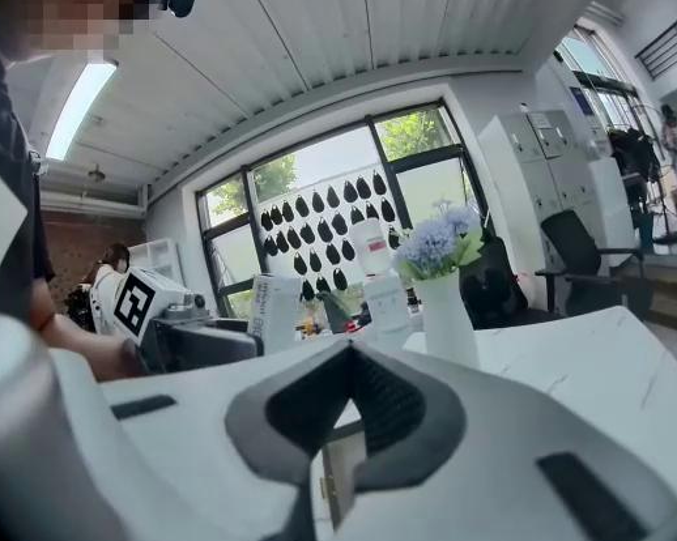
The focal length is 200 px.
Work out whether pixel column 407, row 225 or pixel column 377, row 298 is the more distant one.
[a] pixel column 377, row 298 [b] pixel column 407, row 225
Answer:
[b] pixel column 407, row 225
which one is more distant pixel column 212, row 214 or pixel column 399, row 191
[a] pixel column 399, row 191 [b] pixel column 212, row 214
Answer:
[b] pixel column 212, row 214
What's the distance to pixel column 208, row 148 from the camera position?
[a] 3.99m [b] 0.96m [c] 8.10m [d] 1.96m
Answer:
[d] 1.96m
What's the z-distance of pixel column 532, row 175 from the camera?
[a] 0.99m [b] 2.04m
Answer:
[a] 0.99m
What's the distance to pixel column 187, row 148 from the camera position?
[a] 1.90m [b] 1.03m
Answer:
[a] 1.90m
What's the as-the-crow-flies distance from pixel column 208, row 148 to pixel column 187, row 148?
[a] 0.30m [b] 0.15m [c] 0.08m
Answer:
[a] 0.30m
